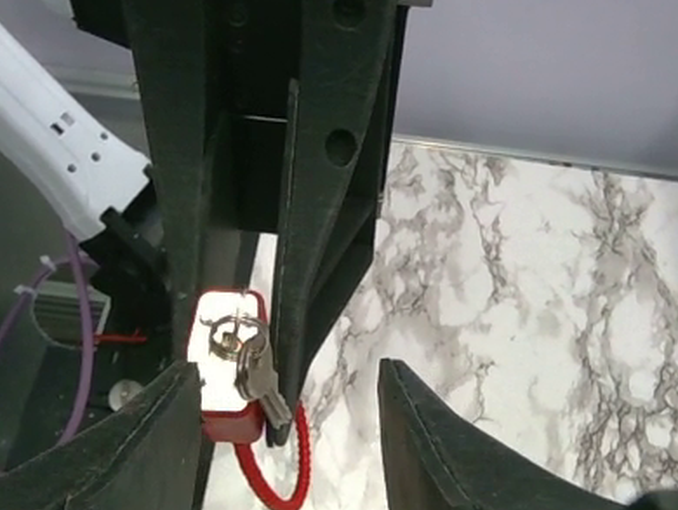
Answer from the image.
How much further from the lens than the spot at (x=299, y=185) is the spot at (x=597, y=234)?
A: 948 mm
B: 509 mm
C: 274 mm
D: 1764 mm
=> B: 509 mm
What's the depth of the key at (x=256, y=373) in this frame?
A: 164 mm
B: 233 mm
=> A: 164 mm
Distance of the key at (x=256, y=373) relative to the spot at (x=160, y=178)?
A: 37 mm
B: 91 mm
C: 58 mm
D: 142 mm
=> C: 58 mm
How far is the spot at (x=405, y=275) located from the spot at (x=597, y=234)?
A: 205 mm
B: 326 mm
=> A: 205 mm
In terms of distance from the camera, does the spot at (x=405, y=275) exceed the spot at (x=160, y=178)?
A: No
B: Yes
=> B: Yes
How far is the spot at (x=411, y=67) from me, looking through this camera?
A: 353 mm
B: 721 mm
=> B: 721 mm
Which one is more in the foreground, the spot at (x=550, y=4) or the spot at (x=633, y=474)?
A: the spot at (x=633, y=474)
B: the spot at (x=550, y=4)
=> A: the spot at (x=633, y=474)
